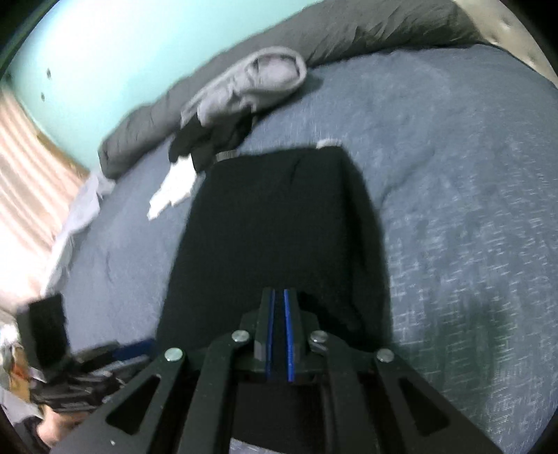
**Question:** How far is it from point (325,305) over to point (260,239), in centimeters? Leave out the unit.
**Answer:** 8.0

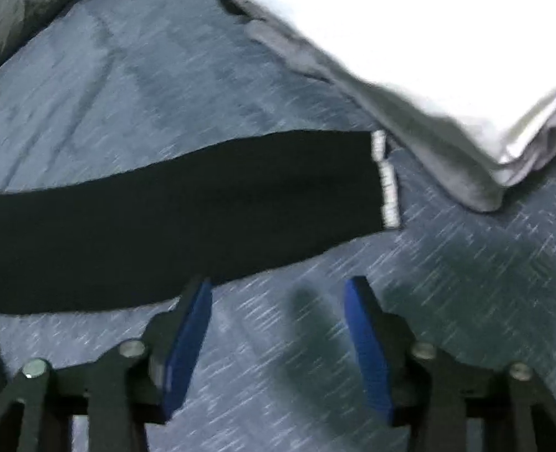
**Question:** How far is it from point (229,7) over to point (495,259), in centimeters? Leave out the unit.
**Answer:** 34.3

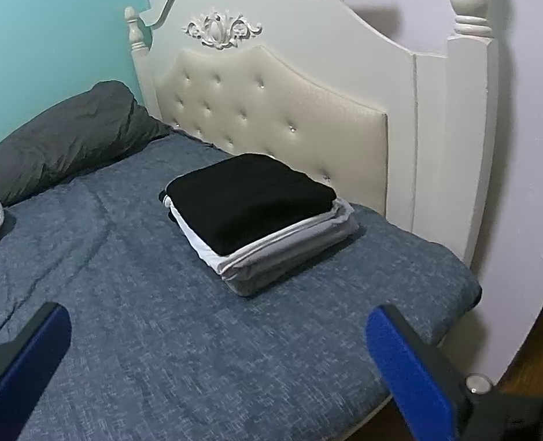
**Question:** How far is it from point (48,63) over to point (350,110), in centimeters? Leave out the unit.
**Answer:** 129.7

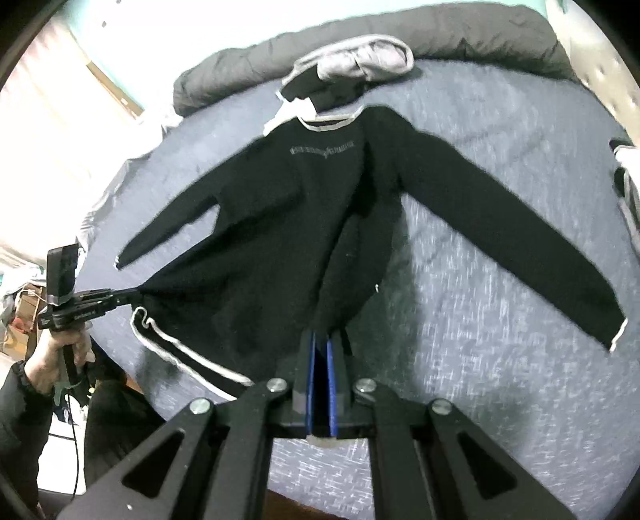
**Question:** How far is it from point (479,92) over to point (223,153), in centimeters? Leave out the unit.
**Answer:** 73.3

